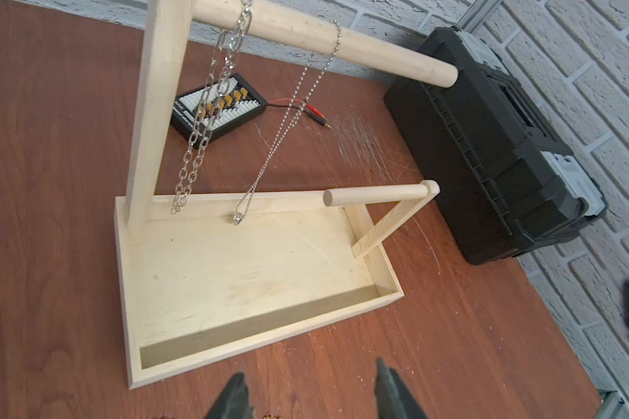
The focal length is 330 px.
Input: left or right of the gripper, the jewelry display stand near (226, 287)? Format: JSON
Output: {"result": "left"}
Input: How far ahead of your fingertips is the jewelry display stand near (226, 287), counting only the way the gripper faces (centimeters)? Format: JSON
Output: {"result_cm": 20.0}
